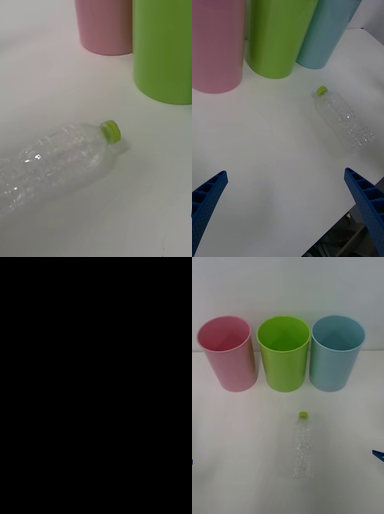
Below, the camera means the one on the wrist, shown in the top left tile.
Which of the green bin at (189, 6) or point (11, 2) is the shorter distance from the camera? green bin at (189, 6)
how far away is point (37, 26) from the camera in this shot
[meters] 0.695
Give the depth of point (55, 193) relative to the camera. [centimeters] 37.9
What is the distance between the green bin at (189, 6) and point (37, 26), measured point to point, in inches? 16.8
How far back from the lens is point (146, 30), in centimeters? 41.6
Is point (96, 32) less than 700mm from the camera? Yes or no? yes
